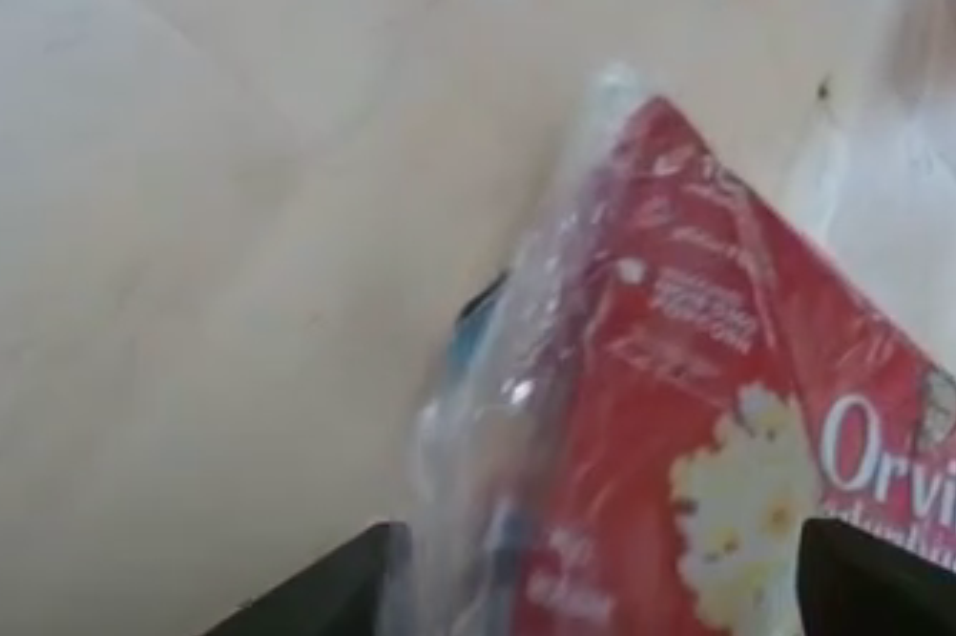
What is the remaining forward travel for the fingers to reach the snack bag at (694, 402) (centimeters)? Approximately 2.6 centimeters.
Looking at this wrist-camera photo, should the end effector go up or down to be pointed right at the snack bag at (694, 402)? Up.
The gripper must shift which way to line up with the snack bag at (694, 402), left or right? Right.
